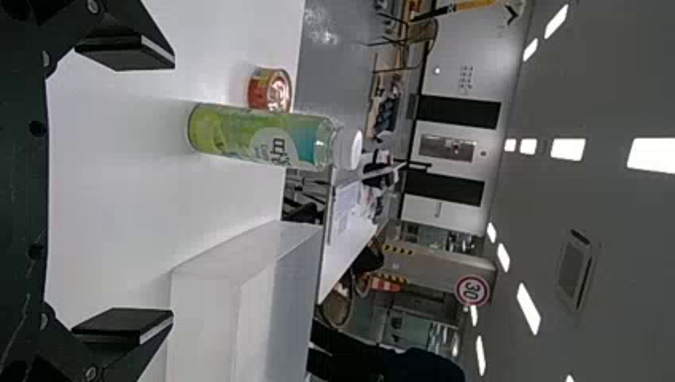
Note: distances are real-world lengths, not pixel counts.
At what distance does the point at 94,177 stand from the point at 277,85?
10.43 inches

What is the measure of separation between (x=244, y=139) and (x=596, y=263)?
4004 millimetres

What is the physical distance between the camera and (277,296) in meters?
0.454

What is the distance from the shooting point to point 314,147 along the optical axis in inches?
12.67

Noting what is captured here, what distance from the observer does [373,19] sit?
163.85 inches

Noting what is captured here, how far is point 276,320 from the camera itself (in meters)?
0.464

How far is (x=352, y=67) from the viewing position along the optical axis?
381.6 cm

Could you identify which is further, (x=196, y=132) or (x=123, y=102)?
(x=196, y=132)

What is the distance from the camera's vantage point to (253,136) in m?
0.337

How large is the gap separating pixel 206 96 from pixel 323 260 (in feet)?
3.371

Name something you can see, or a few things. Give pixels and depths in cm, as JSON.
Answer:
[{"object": "bin", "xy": [209, 274], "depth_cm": 37.1}]

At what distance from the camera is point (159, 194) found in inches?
13.53

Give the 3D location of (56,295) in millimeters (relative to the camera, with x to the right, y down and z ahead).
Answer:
(-216, 81, 261)

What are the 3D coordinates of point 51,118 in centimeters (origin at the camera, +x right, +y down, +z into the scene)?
(-19.8, -4.9, 23.6)

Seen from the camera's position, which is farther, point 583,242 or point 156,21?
point 583,242

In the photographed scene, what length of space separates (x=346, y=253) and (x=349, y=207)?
0.265 metres

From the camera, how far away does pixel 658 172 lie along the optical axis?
267.0cm

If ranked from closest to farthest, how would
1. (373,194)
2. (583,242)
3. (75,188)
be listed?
(75,188) < (373,194) < (583,242)
